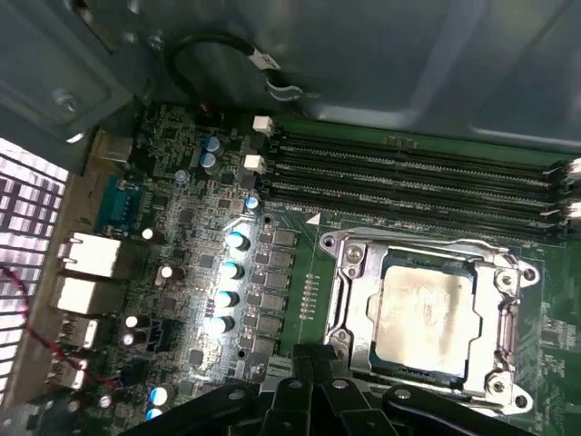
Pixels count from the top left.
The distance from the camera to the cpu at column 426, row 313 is 0.162 metres.
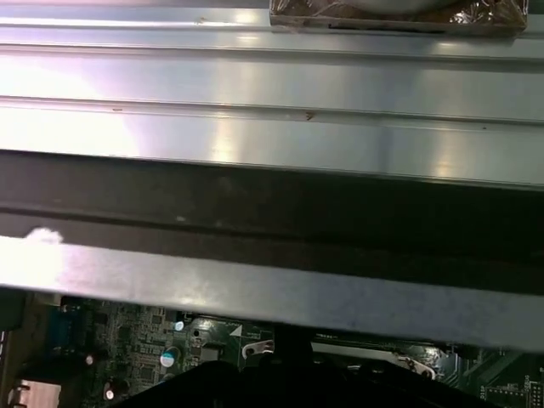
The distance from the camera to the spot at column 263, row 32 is 0.231 metres.
